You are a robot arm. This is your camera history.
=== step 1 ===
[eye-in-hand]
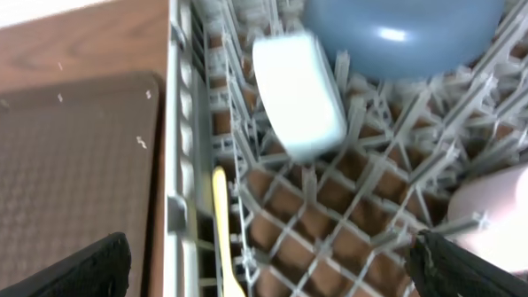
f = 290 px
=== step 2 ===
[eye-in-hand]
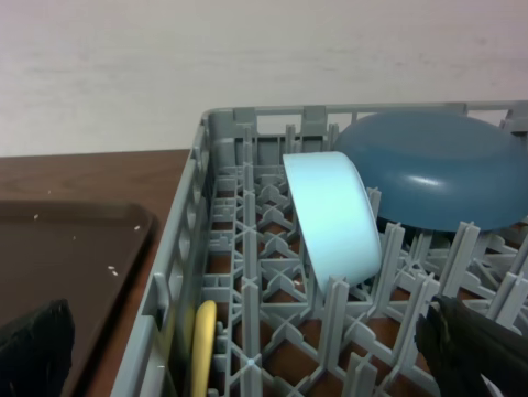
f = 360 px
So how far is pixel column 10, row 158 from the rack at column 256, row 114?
17.3 inches
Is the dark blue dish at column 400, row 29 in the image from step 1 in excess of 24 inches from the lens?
No
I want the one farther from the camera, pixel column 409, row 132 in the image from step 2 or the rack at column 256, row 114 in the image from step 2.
The rack at column 256, row 114 in the image from step 2
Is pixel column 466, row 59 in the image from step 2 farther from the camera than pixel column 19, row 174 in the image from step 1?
Yes
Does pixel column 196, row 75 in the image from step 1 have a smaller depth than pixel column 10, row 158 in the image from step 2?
Yes
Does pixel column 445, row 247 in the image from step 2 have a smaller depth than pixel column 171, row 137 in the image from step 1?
No
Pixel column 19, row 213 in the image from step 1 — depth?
13.5 inches
